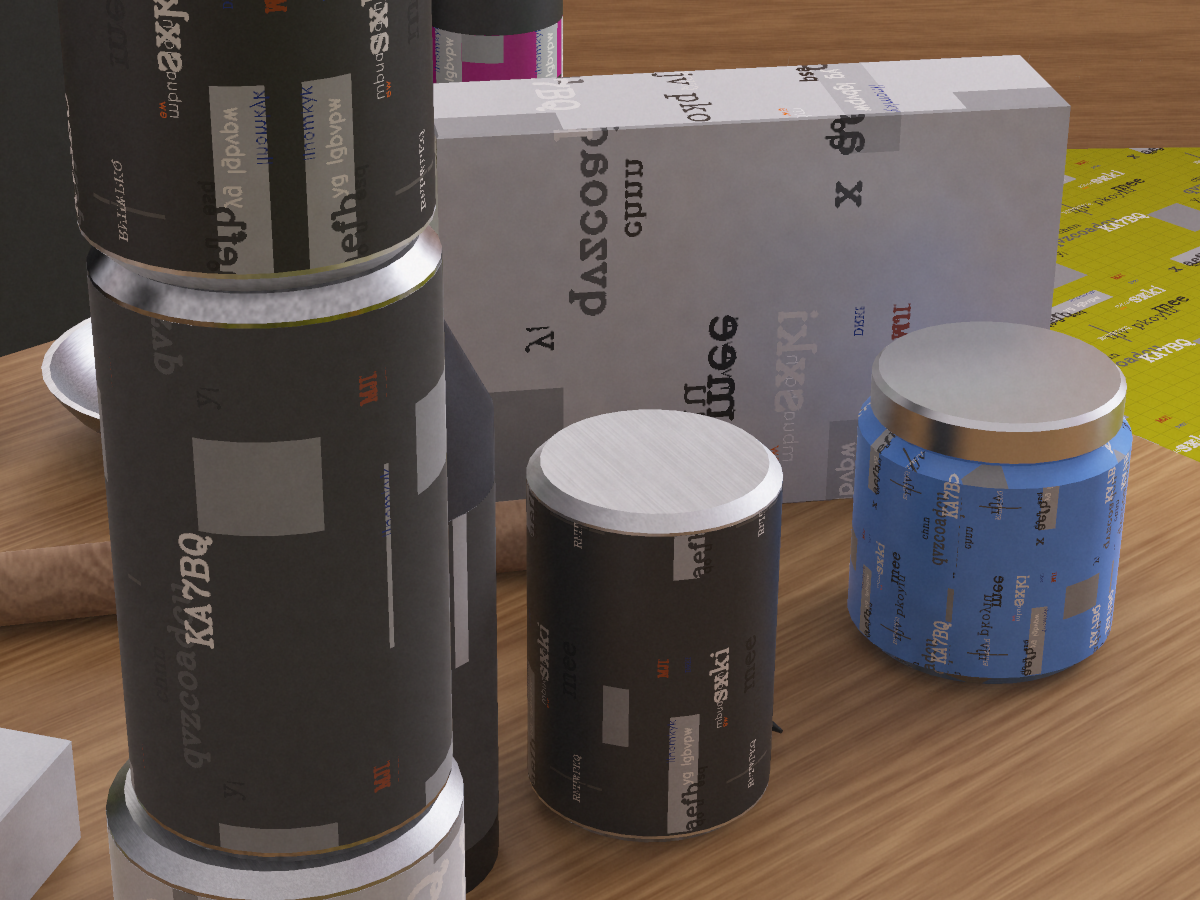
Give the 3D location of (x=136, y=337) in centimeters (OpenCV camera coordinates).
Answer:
(-8.3, -2.0, 46.8)

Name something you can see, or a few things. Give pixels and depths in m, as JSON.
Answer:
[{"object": "can", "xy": [280, 551], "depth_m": 0.480}, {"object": "jar", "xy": [989, 501], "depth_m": 0.814}]

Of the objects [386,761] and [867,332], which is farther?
[867,332]

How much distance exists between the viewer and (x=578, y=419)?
930mm

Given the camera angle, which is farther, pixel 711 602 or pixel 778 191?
pixel 778 191

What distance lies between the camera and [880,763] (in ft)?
2.653

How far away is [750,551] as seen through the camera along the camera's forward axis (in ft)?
2.410

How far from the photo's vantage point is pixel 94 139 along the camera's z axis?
456 millimetres

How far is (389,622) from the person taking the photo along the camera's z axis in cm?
49.7

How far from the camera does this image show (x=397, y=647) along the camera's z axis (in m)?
0.501

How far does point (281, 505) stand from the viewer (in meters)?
0.475

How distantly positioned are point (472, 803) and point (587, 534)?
8.4 cm

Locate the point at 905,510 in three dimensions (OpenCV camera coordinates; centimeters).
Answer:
(9.7, 1.9, 83.0)

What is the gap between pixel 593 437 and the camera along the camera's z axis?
2.502 feet

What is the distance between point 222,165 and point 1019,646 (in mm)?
453

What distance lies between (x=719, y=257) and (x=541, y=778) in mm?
220

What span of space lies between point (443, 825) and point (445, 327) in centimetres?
19.3

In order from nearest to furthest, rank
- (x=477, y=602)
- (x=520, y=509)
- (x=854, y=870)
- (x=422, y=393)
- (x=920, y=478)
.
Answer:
(x=422, y=393) < (x=477, y=602) < (x=854, y=870) < (x=920, y=478) < (x=520, y=509)
